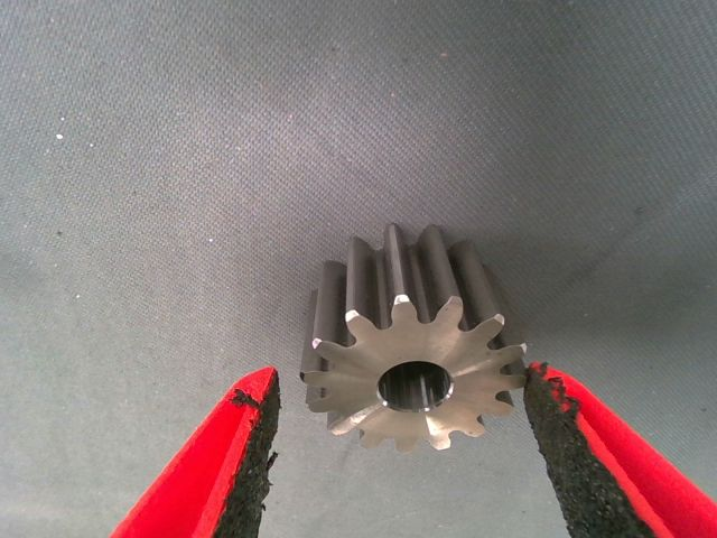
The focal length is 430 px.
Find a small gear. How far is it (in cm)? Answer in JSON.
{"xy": [379, 339], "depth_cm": 8.0}
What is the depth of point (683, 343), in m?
0.123
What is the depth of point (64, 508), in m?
0.174
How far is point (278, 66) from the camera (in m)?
0.080
